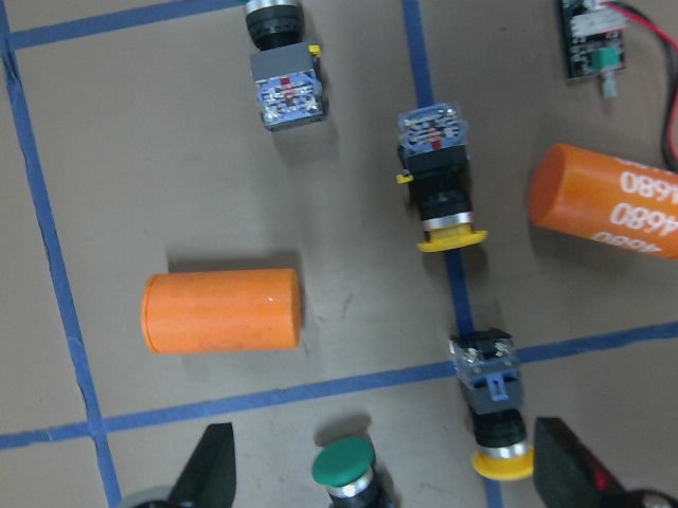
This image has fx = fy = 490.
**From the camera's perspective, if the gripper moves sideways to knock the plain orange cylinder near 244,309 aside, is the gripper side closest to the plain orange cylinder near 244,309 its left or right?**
left

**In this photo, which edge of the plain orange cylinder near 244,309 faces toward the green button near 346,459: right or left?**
right

